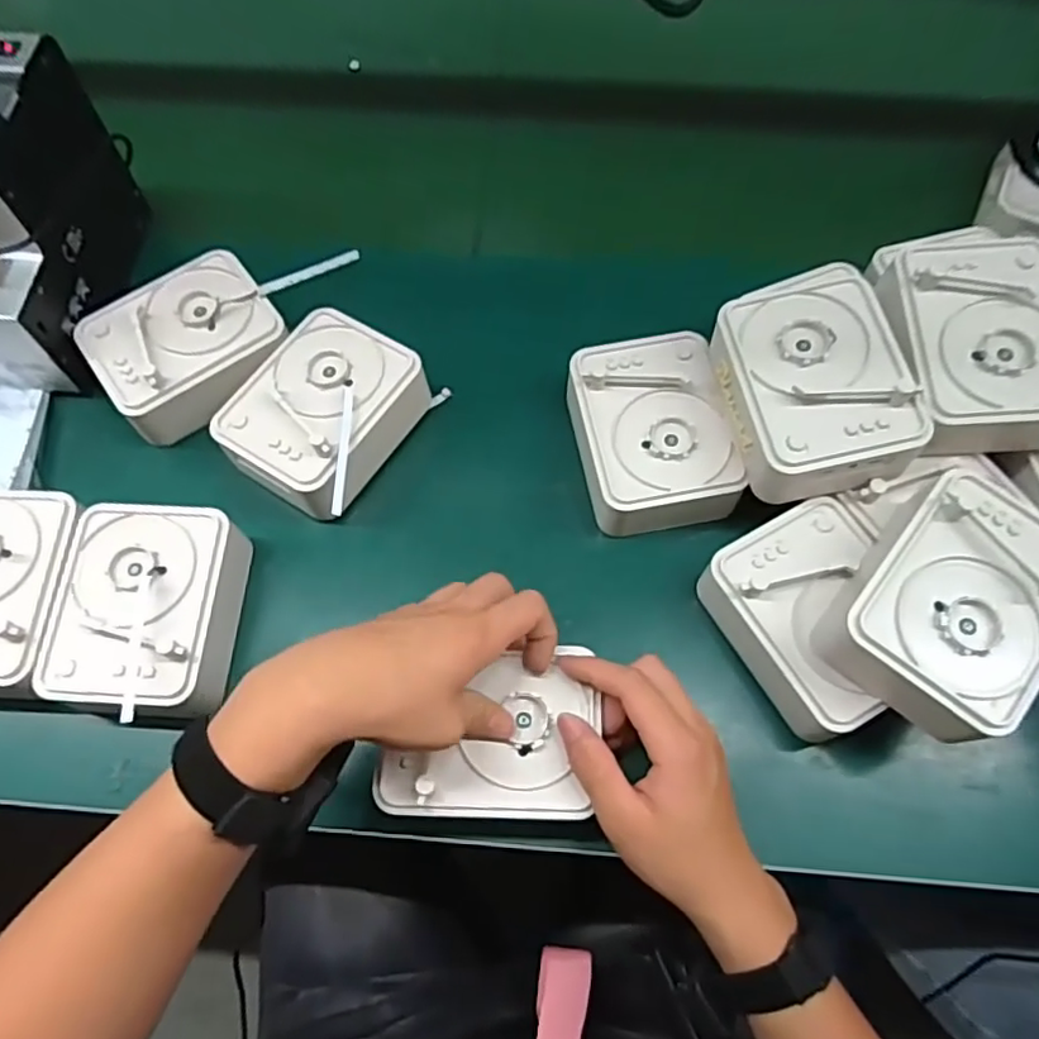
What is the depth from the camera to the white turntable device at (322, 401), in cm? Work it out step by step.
Edges: (387, 336), (260, 485)
Physical size across the view: about 13.5 cm
Size in the image = sqrt((387 - 260)^2 + (485 - 336)^2) = 196 px
Focal length: about 710 px
Depth = focal length * physical size / size in the image = 710 * 13.5 / 196 = 48.9 cm
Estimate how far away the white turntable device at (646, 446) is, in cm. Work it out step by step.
Edges: (633, 339), (680, 527)
Physical size across the view: about 13.1 cm
Size in the image = sqrt((680 - 633)^2 + (527 - 339)^2) = 194 px
Depth = focal length * physical size / size in the image = 710 * 13.1 / 194 = 47.9 cm
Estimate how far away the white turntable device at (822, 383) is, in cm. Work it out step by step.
Edges: (788, 278), (850, 489)
Physical size across the view: about 13.7 cm
Size in the image = sqrt((850 - 788)^2 + (489 - 278)^2) = 220 px
Depth = focal length * physical size / size in the image = 710 * 13.7 / 220 = 44.2 cm
